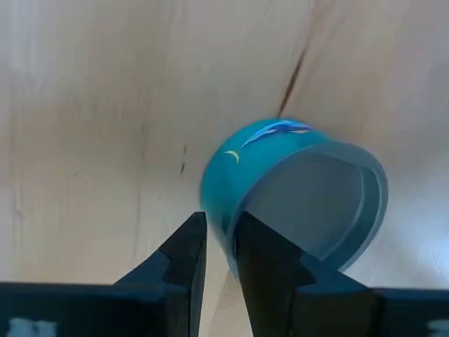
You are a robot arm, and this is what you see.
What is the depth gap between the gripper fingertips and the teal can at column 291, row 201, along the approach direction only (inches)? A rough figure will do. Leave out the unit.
1
